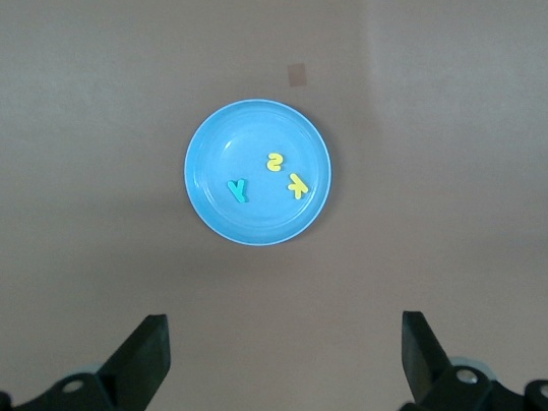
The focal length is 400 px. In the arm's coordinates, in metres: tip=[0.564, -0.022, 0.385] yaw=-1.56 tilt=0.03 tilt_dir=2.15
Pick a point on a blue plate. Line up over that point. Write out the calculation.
Blue plate: pixel (258, 167)
Spot straight below the gripper: (313, 186)
Error right in the image ≈ -0.075 m
Error up in the image ≈ 0.028 m
Image right, in the arm's axes = (cos(yaw), sin(yaw)) = (cos(-1.56), sin(-1.56)) = (0.011, -1.000)
Image up, in the arm's axes = (-sin(yaw), cos(yaw)) = (1.000, 0.011)
Move = error right × image right + error up × image up = -0.075 × (0.011, -1.000) + 0.028 × (1.000, 0.011) = (0.027, 0.075) m
New position = tip + move = (0.564, -0.022) + (0.027, 0.075) = (0.591, 0.053) m
Distance to move = √(0.027² + 0.075²) = 0.080 m
Lined up before the move (within 0.02 m)? 0.080 ≥ 0.02, so no
